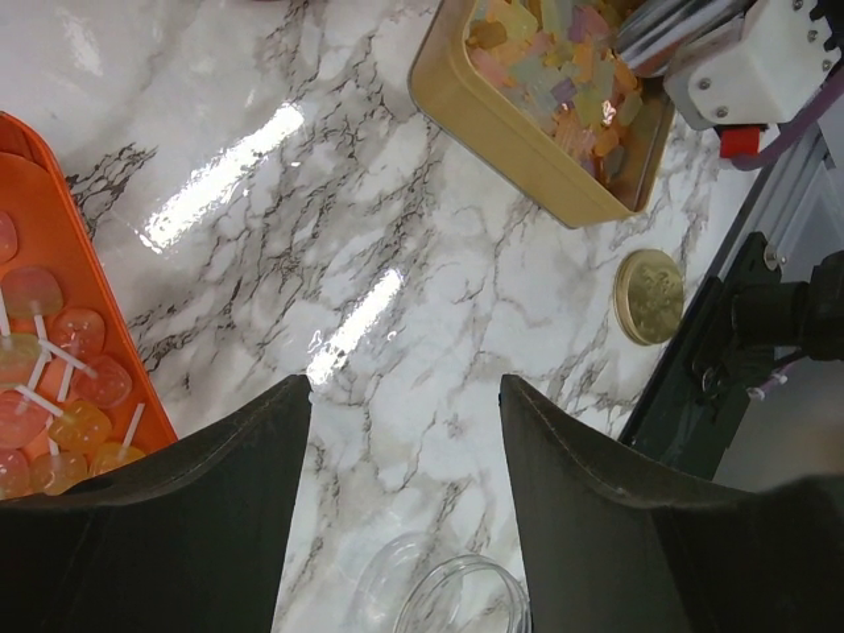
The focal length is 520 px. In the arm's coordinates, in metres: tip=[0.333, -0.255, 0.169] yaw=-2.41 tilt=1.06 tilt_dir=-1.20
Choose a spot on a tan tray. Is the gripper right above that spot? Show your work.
Tan tray: at (446, 89)
Where the gripper would land: (266, 377)
Error right in the image ≈ 0.088 m
Error up in the image ≈ 0.167 m
Image right, in the arm's axes = (cos(yaw), sin(yaw)) = (cos(-2.41), sin(-2.41)) = (-0.744, -0.668)
Image up, in the arm's axes = (-sin(yaw), cos(yaw)) = (0.668, -0.744)
Move = error right × image right + error up × image up = 0.088 × (-0.744, -0.668) + 0.167 × (0.668, -0.744) = (0.046, -0.183) m
New position = tip + move = (0.333, -0.255) + (0.046, -0.183) = (0.379, -0.438) m
Length of the move = √(0.046² + (-0.183)²) = 0.189 m
Lined up (within 0.02 m)? 0.189 ≥ 0.02, so no
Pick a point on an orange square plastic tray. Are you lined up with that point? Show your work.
Orange square plastic tray: at (54, 243)
Where the gripper would land: (266, 377)
Error right in the image ≈ -0.096 m
Error up in the image ≈ 0.061 m
Image right, in the arm's axes = (cos(yaw), sin(yaw)) = (cos(-2.41), sin(-2.41)) = (-0.744, -0.668)
Image up, in the arm's axes = (-sin(yaw), cos(yaw)) = (0.668, -0.744)
Move = error right × image right + error up × image up = -0.096 × (-0.744, -0.668) + 0.061 × (0.668, -0.744) = (0.112, 0.019) m
New position = tip + move = (0.333, -0.255) + (0.112, 0.019) = (0.445, -0.236) m
Length of the move = √(0.112² + 0.019²) = 0.114 m
Lined up (within 0.02 m)? 0.114 ≥ 0.02, so no
